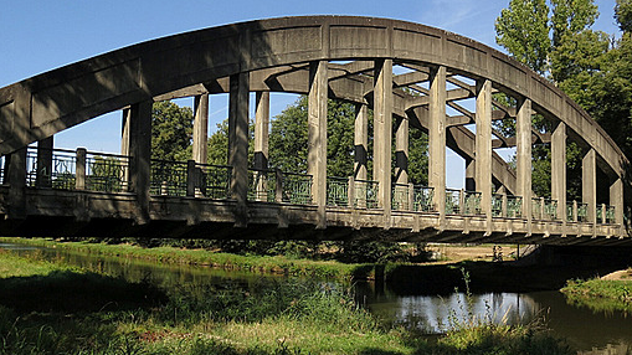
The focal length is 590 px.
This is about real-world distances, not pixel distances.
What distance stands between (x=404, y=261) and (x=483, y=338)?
23.4 meters

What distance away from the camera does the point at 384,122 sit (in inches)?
720

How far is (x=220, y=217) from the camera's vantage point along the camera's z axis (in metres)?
14.1

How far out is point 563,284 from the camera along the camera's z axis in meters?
28.1

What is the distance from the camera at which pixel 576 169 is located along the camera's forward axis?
3188 cm

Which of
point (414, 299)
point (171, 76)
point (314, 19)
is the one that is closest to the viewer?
point (171, 76)

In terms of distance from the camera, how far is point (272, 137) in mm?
47686

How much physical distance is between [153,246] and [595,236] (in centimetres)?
3125

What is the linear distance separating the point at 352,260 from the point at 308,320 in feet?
74.9

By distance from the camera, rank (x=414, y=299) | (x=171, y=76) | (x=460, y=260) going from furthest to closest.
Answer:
1. (x=460, y=260)
2. (x=414, y=299)
3. (x=171, y=76)

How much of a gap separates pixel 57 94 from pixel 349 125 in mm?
31775

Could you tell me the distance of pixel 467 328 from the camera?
1255 cm

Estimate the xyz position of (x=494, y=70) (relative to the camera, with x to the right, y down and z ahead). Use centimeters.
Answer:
(659, -396, 2206)

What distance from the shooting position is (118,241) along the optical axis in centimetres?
4779

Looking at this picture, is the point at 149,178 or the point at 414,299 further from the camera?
the point at 414,299

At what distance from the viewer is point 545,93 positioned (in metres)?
24.3

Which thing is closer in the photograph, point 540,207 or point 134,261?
point 540,207

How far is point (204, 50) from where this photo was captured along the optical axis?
14697 mm

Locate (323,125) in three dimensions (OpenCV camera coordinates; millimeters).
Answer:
(209, -1471, 16883)

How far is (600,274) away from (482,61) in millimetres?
13942

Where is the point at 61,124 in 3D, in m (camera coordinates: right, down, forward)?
(-5.35, -1.11, 12.24)

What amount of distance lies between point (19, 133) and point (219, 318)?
5.48 meters
